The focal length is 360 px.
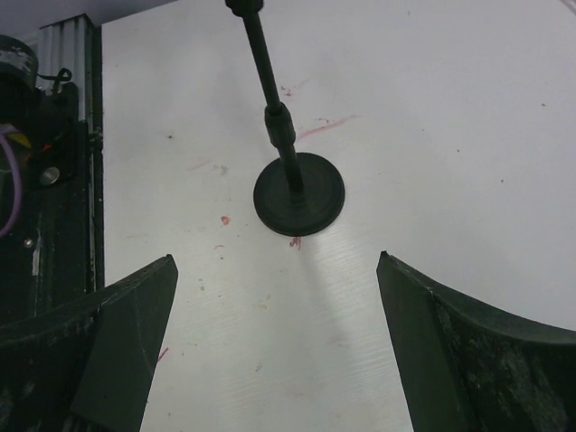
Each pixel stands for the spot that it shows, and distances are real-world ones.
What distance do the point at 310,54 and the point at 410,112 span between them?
0.602 feet

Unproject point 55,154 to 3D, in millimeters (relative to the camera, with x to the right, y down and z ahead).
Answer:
(-338, -89, 515)

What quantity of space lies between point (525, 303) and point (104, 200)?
50.7 centimetres

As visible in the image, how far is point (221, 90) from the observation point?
53.2 centimetres

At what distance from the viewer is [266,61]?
0.838ft

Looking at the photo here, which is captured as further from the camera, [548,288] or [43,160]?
[43,160]

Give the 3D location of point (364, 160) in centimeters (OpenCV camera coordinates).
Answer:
(9.5, -6.9, 43.9)

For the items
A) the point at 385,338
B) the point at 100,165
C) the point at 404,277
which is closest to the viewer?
the point at 404,277

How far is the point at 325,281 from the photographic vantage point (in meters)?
0.379

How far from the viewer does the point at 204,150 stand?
486 mm

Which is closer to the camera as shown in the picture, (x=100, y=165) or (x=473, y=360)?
(x=473, y=360)

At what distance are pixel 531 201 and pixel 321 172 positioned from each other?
0.234m

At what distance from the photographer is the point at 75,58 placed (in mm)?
627

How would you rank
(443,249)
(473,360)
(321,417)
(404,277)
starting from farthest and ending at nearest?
(443,249) > (321,417) > (404,277) > (473,360)

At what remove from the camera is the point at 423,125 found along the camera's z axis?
44.9cm

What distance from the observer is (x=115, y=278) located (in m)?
0.419

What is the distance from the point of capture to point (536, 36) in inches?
19.11

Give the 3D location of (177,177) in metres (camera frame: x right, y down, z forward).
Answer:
(-0.146, -0.051, 0.473)

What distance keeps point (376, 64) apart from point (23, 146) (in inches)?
20.78

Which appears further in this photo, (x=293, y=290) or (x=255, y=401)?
(x=293, y=290)

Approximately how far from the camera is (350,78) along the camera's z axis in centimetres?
50.4

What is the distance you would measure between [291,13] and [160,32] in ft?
0.761

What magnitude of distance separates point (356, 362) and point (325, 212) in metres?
0.160
